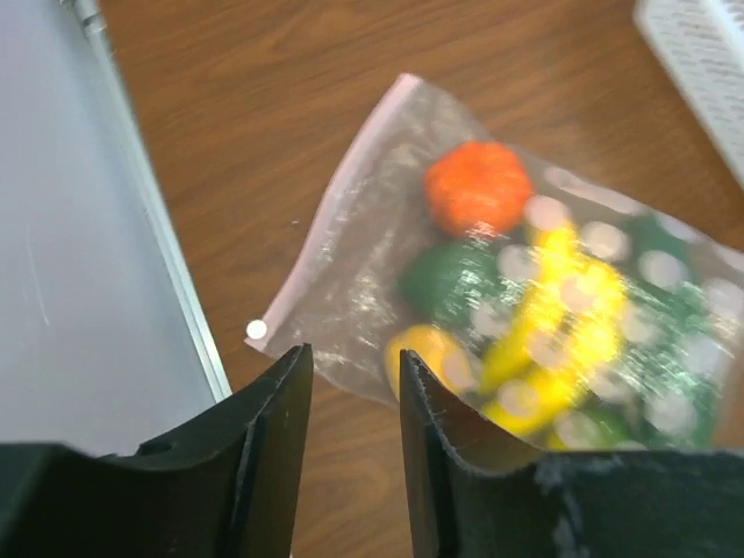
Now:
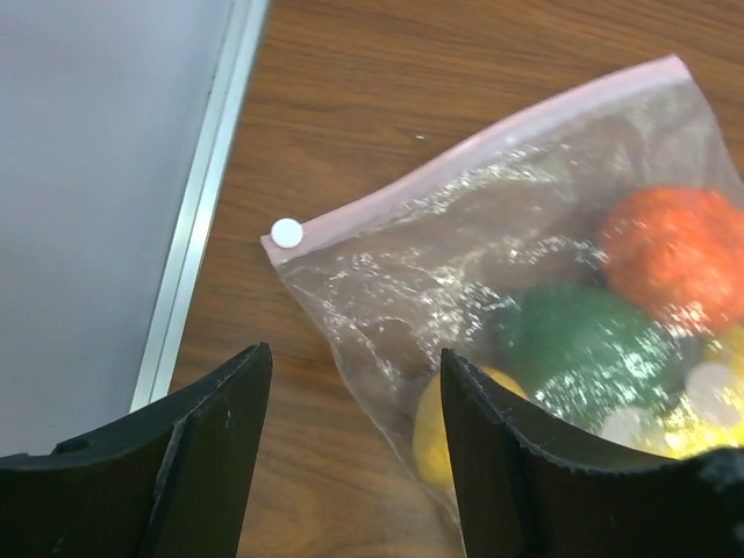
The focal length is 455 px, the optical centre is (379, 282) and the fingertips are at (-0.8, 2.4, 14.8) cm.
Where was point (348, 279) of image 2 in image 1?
[303, 332]
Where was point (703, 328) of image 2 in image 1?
[492, 231]
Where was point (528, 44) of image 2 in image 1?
[320, 124]
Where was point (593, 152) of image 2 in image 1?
[395, 160]
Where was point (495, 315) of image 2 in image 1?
[393, 296]
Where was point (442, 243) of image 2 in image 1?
[343, 275]
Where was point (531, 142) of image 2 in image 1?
[356, 181]
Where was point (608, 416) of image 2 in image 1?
[471, 312]
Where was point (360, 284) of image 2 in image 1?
[312, 329]
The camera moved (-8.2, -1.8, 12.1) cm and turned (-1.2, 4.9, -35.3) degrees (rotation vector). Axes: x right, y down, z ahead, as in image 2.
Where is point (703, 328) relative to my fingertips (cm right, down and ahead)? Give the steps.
Same point in image 1: (492, 231)
Lens distortion: small
Without the rotation = (492, 231) rotated by (1.2, -4.9, 35.3) degrees = (465, 285)
Shift in x = 465 - 703 = -238 px
Pixels from centre = 465 - 379 = 86 px
Depth = (focal length · move right - pixels from centre · move ahead) / shift = (455 · (-8.2) - 86 · 12.1) / (-238) = (-3731 - 1040.6) / (-238) = -4771.6 / (-238) = 20.0 cm
Right of the camera ≈ 14.5 cm
Down from the camera ≈ 2.0 cm
From the fingertips = (right, down, depth) - fingertips = (14.5, 2.0, 20.0) - (-0.8, 2.4, 14.8) = (15.3, -0.4, 5.2) cm
Is that point where the fingertips would close? no
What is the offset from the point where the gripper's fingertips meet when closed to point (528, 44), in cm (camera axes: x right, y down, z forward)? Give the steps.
Same point in image 1: (320, 124)
Lens distortion: small
Without the rotation = (320, 124) rotated by (1.2, -4.9, 35.3) degrees = (389, 96)
Shift in x = 389 - 528 = -139 px
Pixels from centre = 389 - 379 = 10 px
Depth = (focal length · move right - pixels from centre · move ahead) / shift = (455 · (-8.2) - 10 · 12.1) / (-139) = (-3731 - 121) / (-139) = -3852 / (-139) = 27.7 cm
Right of the camera ≈ 9.2 cm
Down from the camera ≈ -14.7 cm
From the fingertips = (right, down, depth) - fingertips = (9.2, -14.7, 27.7) - (-0.8, 2.4, 14.8) = (10.0, -17.1, 12.9) cm
Is that point where the fingertips would close? no
